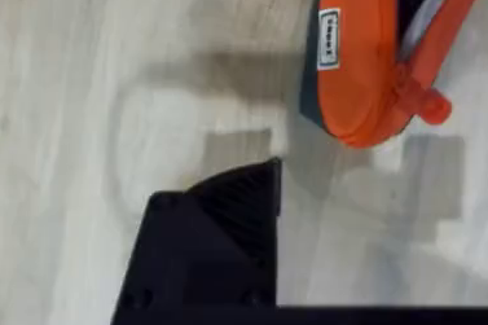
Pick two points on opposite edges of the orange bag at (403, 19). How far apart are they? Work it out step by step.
True span ≈ 8.7 cm
Endpoints: (318, 2), (458, 31)
Span in pixels = √((458 - 318)² + (31 - 2)²) = 143 px
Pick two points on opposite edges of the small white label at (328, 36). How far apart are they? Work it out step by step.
True span ≈ 3.7 cm
Endpoints: (327, 69), (329, 9)
Span in pixels = √((329 - 327)² + (69 - 9)²) = 60 px
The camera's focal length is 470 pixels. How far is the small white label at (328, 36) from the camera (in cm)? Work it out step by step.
Distance = focal length × true span / span in pixels = 470 × 3.7 / 60 = 29.0 cm
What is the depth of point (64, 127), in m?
0.340
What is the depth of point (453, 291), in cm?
35.1
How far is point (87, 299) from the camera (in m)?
0.347
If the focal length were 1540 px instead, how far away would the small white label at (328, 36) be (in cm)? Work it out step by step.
Distance = focal length × true span / span in pixels = 1540 × 3.7 / 60 = 95.0 cm
